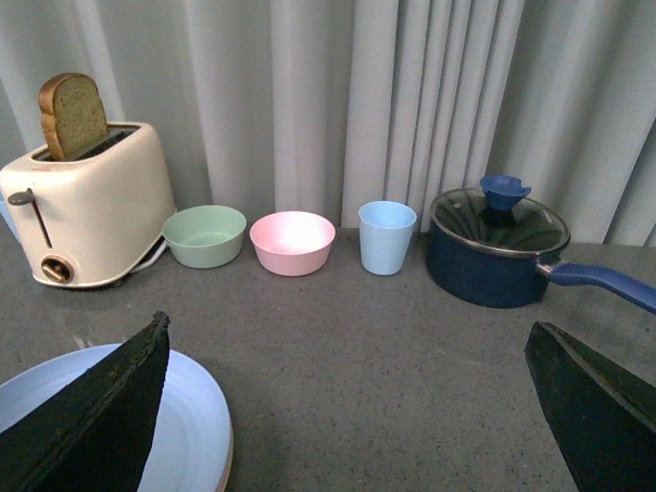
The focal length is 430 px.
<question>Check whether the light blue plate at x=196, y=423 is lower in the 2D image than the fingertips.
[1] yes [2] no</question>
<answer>[1] yes</answer>
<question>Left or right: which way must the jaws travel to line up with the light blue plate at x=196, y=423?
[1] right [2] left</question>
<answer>[2] left</answer>
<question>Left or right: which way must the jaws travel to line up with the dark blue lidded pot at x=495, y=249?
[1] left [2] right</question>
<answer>[2] right</answer>
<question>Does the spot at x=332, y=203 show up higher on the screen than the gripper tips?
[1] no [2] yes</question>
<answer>[2] yes</answer>
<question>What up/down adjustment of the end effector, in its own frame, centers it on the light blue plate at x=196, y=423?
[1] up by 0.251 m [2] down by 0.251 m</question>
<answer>[2] down by 0.251 m</answer>
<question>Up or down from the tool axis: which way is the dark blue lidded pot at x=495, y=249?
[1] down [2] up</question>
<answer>[1] down</answer>
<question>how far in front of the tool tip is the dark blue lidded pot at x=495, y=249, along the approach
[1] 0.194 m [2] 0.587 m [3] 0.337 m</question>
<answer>[3] 0.337 m</answer>
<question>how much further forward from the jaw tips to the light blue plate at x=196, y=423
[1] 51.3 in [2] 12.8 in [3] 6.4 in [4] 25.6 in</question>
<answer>[3] 6.4 in</answer>
